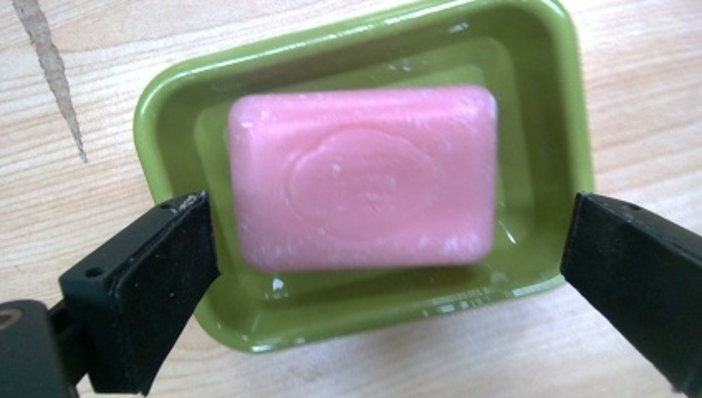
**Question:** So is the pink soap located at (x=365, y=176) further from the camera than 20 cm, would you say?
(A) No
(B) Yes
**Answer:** A

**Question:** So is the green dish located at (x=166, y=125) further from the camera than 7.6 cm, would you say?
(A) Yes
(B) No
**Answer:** A

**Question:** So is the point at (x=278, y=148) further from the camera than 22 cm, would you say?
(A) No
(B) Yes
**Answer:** A

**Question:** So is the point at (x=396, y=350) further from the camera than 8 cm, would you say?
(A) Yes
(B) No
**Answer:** A

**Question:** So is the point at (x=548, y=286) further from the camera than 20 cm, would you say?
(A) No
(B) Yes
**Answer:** A

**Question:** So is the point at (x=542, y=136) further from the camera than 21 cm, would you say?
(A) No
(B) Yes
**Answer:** A

